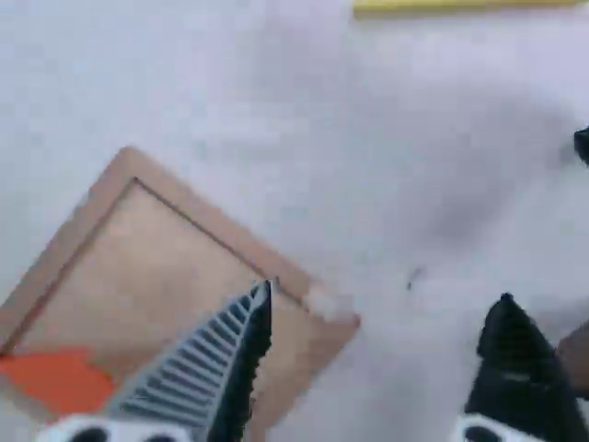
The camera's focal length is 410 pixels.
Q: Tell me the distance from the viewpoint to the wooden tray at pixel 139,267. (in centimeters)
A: approx. 18 centimeters
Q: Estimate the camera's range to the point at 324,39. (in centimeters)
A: approx. 17 centimeters
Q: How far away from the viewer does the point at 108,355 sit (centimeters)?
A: approx. 18 centimeters
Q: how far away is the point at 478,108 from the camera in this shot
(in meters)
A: approx. 0.17 meters
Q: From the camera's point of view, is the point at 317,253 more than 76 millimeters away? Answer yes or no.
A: yes
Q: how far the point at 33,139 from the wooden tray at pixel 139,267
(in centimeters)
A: approx. 7 centimeters
